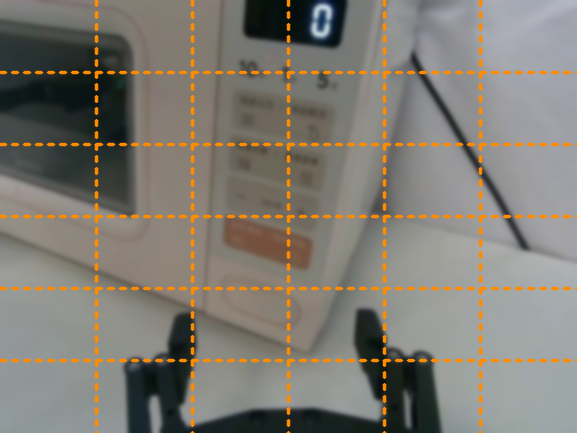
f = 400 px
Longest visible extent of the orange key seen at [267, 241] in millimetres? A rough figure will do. about 58 millimetres
